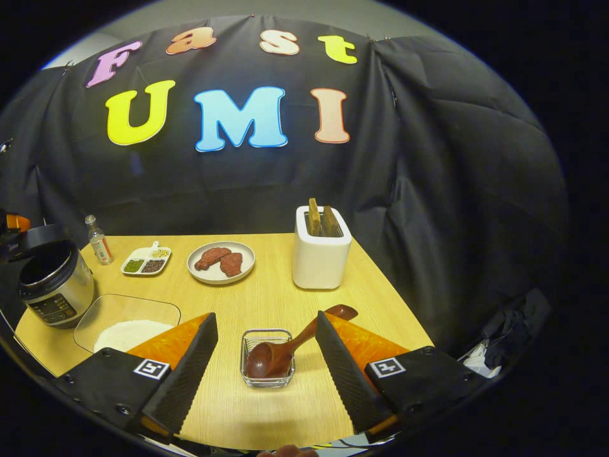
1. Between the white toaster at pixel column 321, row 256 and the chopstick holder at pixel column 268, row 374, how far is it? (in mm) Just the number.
293
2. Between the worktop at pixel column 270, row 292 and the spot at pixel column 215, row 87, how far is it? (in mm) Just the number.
838
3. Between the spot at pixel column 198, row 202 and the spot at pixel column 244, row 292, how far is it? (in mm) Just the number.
484
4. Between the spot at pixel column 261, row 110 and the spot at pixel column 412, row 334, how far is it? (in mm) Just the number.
925
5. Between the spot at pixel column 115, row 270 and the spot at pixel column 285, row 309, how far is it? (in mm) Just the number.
574
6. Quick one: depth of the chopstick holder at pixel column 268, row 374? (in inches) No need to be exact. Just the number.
8
